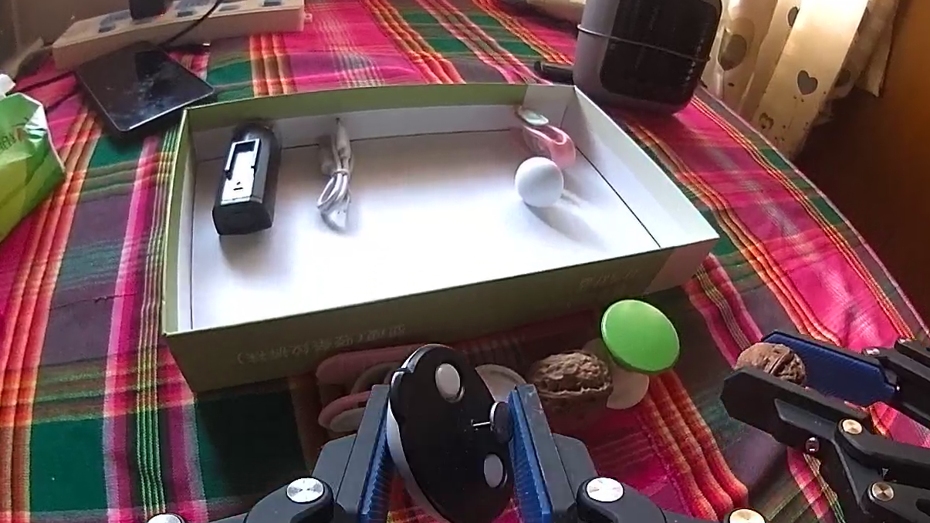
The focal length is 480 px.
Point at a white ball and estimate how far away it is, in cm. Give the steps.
Pixel: (539, 180)
Opposite edges: (539, 156), (539, 207)
Size in the image = 207 - 156 = 51 px
Real size ≈ 2.6 cm
Distance from the camera = focal length · real size / size in the image = 480 · 2.6 / 51 = 24.5 cm
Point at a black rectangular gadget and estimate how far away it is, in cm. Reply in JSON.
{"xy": [136, 89], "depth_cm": 26.4}
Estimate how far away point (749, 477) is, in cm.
16.3
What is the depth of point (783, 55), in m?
0.691
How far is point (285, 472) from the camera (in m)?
0.142
